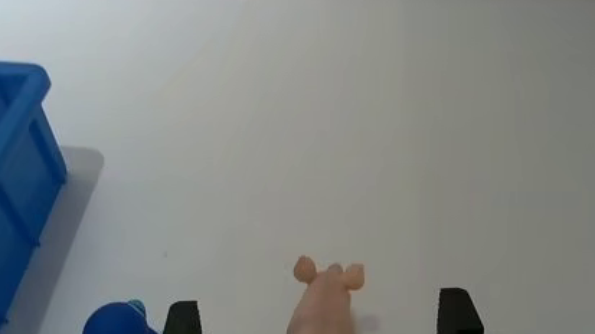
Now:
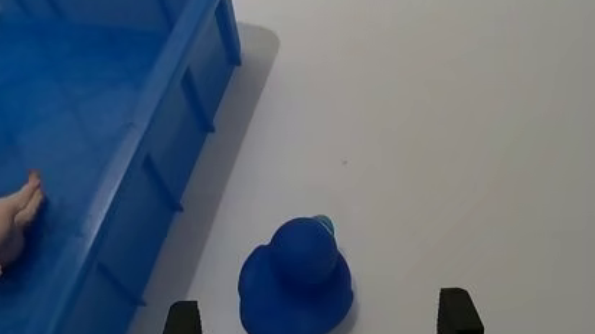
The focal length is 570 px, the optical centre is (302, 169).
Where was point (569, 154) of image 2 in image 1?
[362, 220]
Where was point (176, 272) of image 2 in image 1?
out of view
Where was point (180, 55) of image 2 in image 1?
out of view
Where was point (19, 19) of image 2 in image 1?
out of view
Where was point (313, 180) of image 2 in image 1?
[137, 276]
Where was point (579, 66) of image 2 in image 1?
[365, 149]
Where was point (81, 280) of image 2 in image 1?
out of view
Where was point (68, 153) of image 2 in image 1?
out of view
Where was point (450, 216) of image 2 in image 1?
[264, 288]
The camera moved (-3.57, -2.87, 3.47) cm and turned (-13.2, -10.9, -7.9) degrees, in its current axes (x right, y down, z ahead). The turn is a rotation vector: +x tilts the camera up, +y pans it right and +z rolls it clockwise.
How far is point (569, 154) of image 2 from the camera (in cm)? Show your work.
In image 1: (362, 220)
Lens distortion: small
Corrected for the turn = (362, 220) rotated by (13.2, 10.9, 7.9) degrees = (477, 103)
Disparity in x = 477 - 569 = -92 px
Pixels from centre = 477 - 302 = 175 px
Depth = (focal length · move right - pixels from centre · move ahead) / disparity = (570 · (-3.57) - 175 · 3.47) / (-92) = (-2034.9 - 607.25) / (-92) = -2642.15 / (-92) = 28.7 cm
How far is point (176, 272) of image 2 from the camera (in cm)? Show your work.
In image 1: out of view, so can't triangulate
Depth ≈ 25.6 cm
